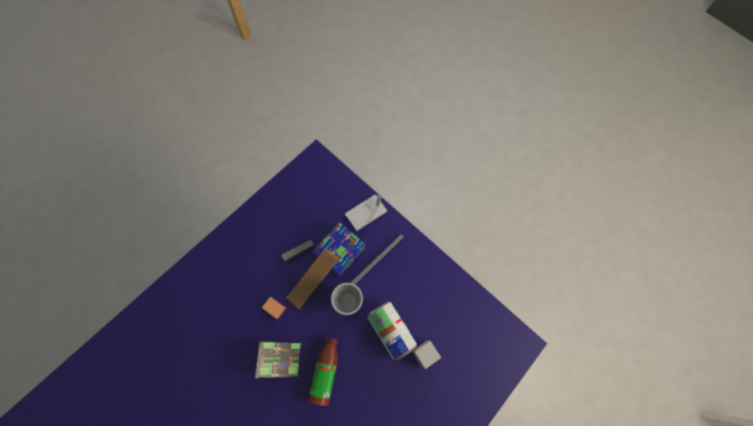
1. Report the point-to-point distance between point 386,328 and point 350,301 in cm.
12.4
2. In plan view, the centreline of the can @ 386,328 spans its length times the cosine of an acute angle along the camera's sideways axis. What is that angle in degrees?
58
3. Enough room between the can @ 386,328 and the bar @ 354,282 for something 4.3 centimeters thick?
Yes
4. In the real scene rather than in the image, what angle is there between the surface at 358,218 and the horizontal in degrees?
0
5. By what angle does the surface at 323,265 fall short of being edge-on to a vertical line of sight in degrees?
66
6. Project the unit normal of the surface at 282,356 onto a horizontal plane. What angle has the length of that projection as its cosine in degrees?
51
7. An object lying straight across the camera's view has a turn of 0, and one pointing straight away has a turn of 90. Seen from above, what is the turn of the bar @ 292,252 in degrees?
30
